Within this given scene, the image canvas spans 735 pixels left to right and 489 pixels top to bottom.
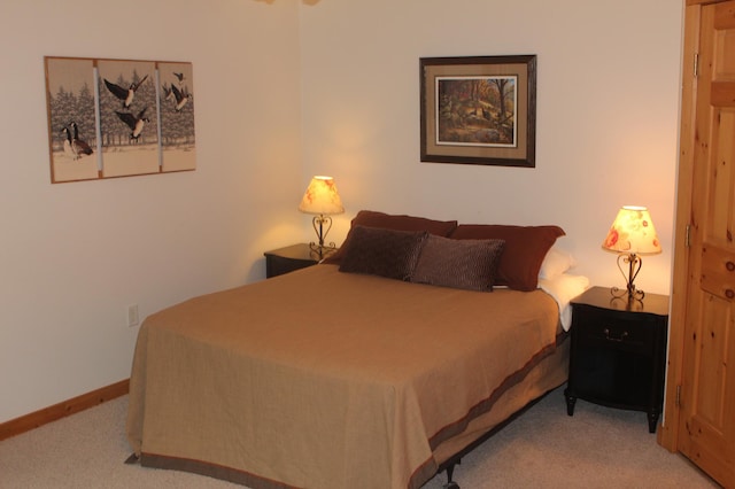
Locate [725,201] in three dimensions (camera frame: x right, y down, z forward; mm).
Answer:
(1495, -180, 3424)

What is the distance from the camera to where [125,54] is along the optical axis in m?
4.47

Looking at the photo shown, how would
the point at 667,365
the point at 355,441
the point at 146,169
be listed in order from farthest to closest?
the point at 146,169 > the point at 667,365 > the point at 355,441

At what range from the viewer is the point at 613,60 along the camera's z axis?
14.4 ft

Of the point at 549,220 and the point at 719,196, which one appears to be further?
the point at 549,220

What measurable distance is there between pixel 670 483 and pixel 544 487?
0.54m

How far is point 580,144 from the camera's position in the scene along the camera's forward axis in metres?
4.59

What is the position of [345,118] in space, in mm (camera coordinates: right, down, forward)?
(-151, -849, 5531)

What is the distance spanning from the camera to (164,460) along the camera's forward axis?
374 cm

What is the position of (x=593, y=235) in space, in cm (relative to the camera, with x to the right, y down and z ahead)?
(127, -5, 462)

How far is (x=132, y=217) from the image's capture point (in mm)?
4617

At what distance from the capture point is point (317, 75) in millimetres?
5602

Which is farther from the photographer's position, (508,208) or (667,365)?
(508,208)

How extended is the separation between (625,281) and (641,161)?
2.23ft

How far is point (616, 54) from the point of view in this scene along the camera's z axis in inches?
173

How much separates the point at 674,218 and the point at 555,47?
1346mm

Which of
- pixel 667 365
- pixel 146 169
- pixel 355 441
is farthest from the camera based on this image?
pixel 146 169

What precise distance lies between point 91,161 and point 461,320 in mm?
2128

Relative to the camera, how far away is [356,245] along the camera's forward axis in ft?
15.7

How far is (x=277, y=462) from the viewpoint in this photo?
3.41 meters

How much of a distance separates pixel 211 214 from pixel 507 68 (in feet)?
6.57

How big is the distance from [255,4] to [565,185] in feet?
7.44
